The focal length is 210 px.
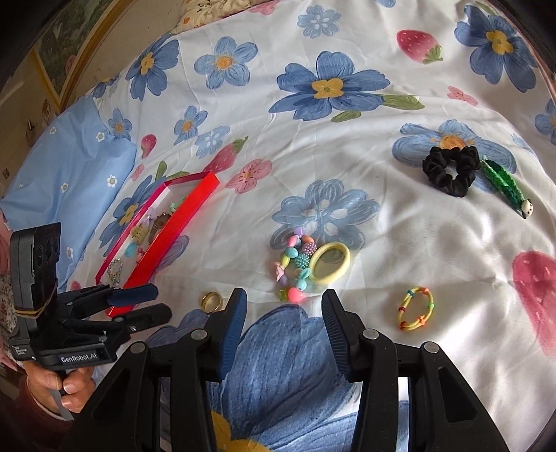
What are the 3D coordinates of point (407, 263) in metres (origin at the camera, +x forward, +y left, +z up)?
(0.144, -0.097, -0.019)

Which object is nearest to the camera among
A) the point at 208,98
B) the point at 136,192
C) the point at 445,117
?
the point at 445,117

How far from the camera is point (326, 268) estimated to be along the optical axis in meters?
0.170

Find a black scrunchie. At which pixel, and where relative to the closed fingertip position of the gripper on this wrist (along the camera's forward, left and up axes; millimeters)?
(450, 170), offset (31, -171, 105)

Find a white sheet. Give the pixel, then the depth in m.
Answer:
[400, 226], 0.170 m

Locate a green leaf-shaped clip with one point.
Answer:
(506, 184)

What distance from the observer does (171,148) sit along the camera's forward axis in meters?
0.571

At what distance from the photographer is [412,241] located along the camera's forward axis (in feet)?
0.507

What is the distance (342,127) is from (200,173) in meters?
0.258

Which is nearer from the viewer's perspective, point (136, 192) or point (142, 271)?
point (142, 271)

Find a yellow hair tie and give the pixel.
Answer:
(330, 261)

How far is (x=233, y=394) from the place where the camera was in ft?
0.398

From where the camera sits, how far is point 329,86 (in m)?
0.394

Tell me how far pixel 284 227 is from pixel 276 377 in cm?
14.4

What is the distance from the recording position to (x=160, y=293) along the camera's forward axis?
0.745ft

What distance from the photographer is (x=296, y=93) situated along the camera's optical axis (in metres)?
0.433

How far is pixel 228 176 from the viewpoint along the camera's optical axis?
13.76 inches

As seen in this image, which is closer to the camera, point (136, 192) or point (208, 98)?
point (208, 98)

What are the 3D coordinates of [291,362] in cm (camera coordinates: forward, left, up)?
(12.8, -0.6, -8.5)

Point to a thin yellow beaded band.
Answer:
(416,308)

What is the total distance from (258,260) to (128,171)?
31.70 inches

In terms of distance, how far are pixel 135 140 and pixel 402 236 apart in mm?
953
